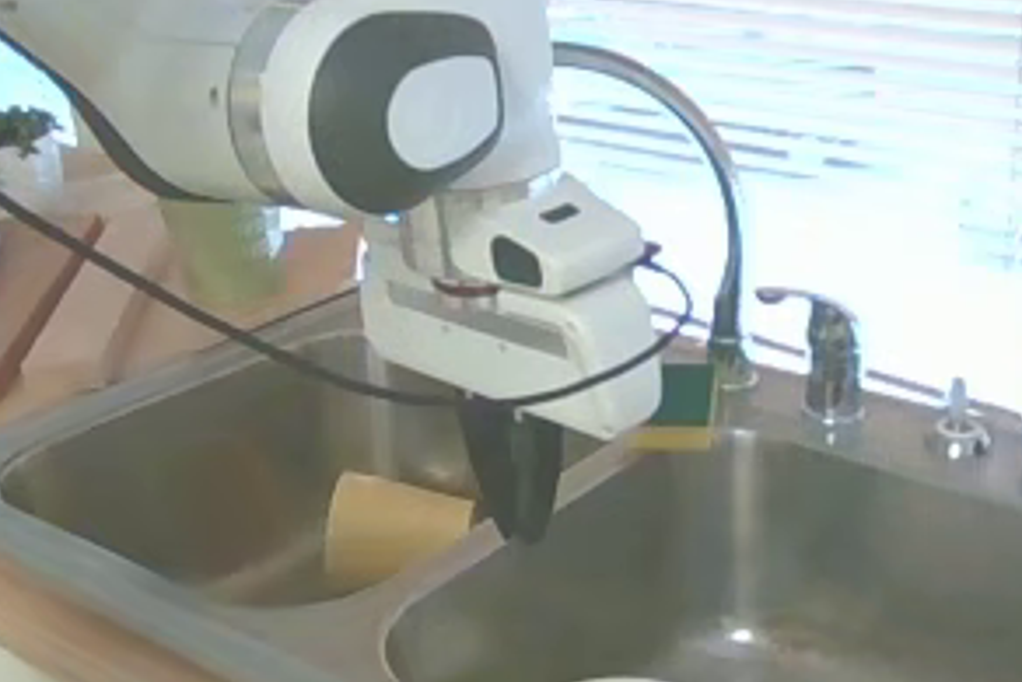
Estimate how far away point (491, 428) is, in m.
0.770
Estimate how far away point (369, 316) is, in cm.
78.9
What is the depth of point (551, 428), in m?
0.748
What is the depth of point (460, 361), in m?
0.744
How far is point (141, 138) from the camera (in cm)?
61.4
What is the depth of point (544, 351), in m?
0.693
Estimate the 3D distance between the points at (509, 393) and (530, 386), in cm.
2.0
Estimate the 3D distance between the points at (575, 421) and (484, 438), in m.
0.094
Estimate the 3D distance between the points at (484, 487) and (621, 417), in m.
0.141
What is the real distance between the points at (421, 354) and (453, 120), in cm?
20.0
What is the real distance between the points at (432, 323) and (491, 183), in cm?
11.6
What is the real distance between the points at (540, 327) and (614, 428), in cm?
6.3
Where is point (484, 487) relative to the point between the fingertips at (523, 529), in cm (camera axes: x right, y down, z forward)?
-2.1, -2.5, -0.9
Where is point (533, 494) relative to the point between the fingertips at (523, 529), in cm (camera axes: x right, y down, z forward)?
1.0, -2.3, -3.6
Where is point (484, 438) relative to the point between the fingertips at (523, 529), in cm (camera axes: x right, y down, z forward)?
-1.8, -5.3, -2.8
